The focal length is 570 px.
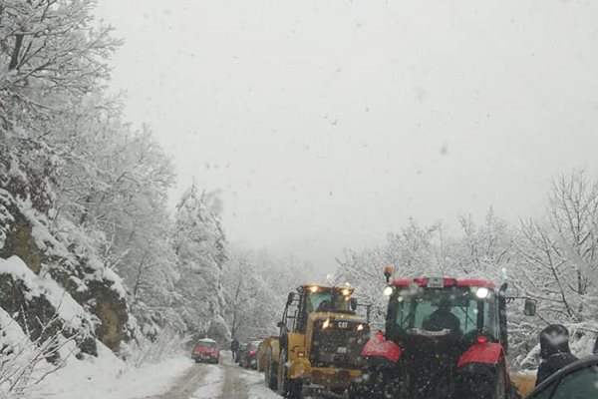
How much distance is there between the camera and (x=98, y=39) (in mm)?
16141

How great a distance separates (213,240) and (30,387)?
40.6 meters

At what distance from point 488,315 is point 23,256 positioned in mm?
11149

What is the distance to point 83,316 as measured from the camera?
1580 cm

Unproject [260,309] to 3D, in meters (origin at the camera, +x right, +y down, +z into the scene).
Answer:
(-4.69, 13.47, 69.19)

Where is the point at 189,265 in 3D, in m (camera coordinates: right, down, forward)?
(-8.36, 5.08, 43.34)

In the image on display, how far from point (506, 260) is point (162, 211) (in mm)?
19587

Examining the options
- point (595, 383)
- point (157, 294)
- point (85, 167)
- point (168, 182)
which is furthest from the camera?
point (157, 294)

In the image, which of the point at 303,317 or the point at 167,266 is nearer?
the point at 303,317

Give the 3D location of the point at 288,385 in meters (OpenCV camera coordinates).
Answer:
(-0.25, 4.39, 13.36)

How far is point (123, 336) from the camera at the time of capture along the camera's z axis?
2139cm

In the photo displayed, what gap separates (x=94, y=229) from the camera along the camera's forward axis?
80.5ft

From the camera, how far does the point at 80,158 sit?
16297mm

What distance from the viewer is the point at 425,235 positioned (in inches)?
1312

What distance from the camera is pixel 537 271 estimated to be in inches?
772

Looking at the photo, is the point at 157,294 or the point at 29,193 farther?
the point at 157,294

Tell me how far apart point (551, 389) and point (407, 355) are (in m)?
5.39

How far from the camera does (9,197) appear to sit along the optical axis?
13727mm

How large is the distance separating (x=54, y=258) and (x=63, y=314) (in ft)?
9.00

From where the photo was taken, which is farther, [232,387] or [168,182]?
[168,182]

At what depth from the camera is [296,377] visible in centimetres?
1306

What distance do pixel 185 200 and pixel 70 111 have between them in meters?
32.0

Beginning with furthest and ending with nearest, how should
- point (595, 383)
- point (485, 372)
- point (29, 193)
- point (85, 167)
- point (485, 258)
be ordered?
point (485, 258) → point (85, 167) → point (29, 193) → point (485, 372) → point (595, 383)
